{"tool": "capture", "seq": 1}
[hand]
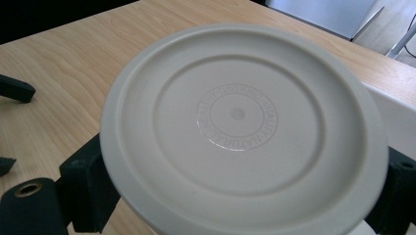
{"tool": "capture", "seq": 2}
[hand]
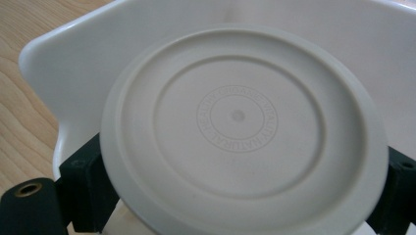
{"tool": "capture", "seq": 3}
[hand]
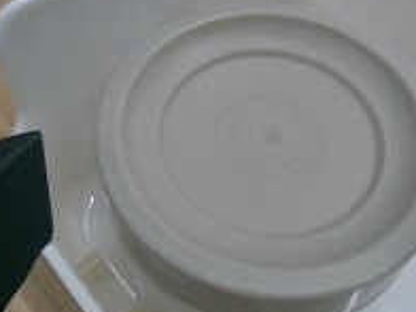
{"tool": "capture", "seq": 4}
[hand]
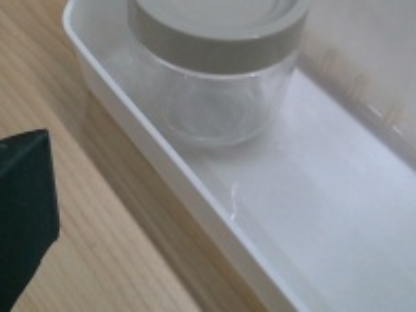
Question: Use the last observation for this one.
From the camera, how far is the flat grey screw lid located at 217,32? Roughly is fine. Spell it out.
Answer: Seven inches.

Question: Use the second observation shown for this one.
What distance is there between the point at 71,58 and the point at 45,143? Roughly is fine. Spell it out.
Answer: Four inches.

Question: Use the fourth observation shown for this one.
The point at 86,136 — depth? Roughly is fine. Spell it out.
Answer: Ten inches.

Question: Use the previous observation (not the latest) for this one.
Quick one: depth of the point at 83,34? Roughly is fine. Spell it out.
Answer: Six inches.

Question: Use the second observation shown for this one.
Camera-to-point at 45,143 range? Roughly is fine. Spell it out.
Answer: Six inches.

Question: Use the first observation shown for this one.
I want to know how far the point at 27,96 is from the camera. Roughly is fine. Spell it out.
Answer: Ten inches.

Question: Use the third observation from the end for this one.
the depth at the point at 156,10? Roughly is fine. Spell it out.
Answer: Four inches.

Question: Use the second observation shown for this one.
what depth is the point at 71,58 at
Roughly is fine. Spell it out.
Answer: Three inches.

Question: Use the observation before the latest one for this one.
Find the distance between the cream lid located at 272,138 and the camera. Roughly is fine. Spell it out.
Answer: Four inches.

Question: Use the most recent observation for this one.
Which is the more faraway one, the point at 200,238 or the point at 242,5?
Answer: The point at 200,238.

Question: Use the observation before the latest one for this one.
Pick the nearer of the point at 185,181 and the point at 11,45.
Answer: The point at 185,181.

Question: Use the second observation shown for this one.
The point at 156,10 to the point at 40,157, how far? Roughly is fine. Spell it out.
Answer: Five inches.

